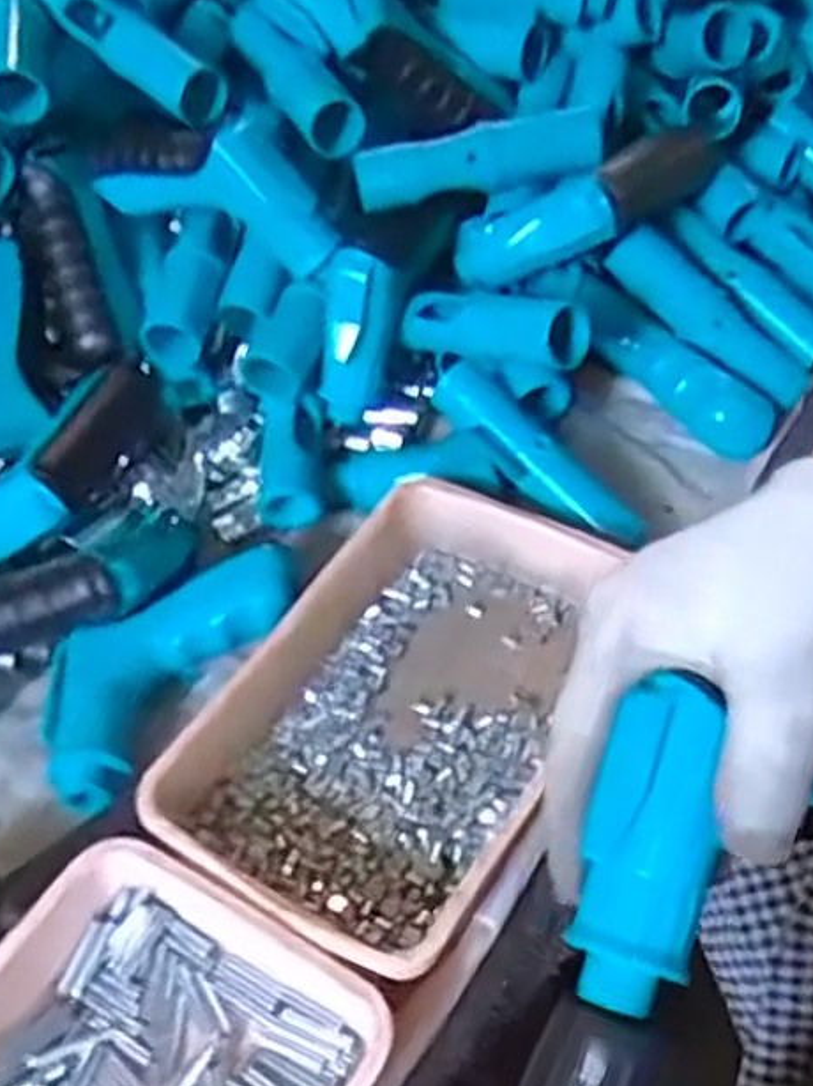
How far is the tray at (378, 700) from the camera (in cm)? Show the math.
Edges: (520, 509), (264, 910)
Real span ≈ 19.7 cm
Apparent span = √((520 - 264)² + (910 - 509)²) = 476 px
Focal length ≈ 1110 px
Depth = focal length · real span / apparent span = 1110 · 19.7 / 476 = 45.9 cm
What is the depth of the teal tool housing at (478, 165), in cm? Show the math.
Edges: (355, 184), (603, 133)
Real span ≈ 12.5 cm
Apparent span = √((603 - 355)² + (184 - 133)²) = 253 px
Depth = focal length · real span / apparent span = 1110 · 12.5 / 253 = 54.8 cm
